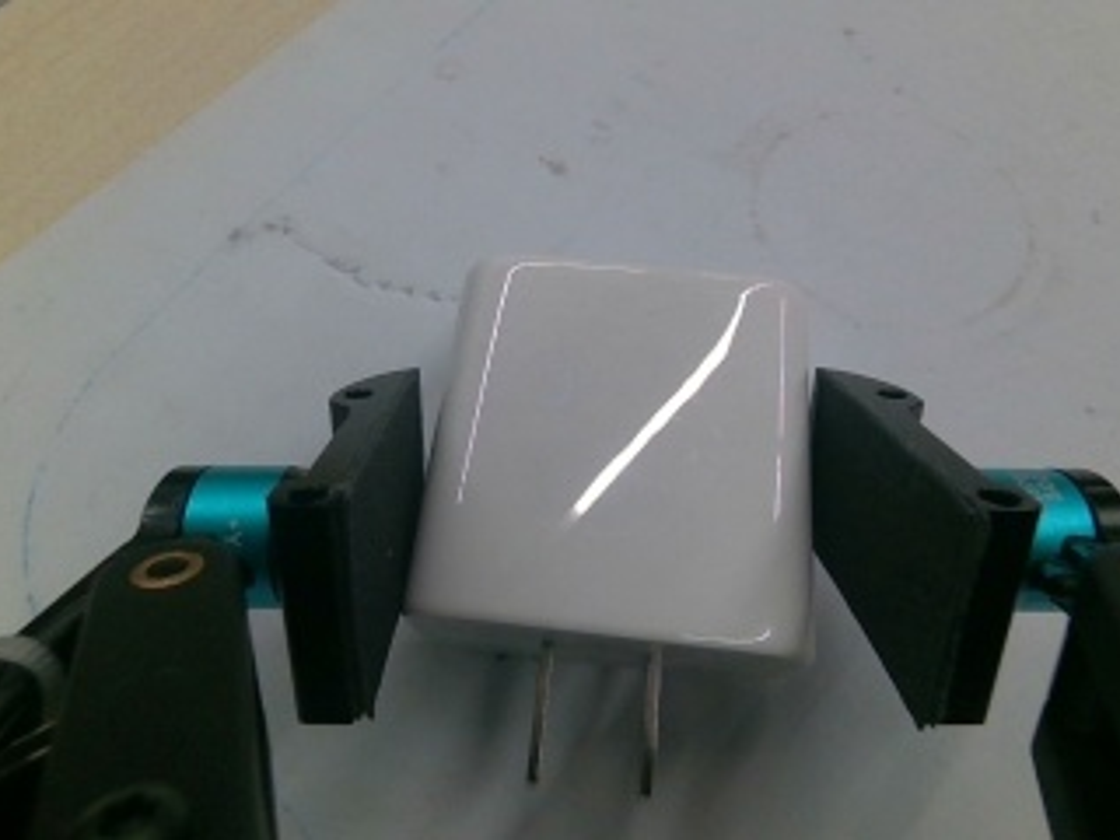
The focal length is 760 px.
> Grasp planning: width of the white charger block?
Roughly 4.2 cm
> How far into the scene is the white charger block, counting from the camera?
Roughly 8.1 cm
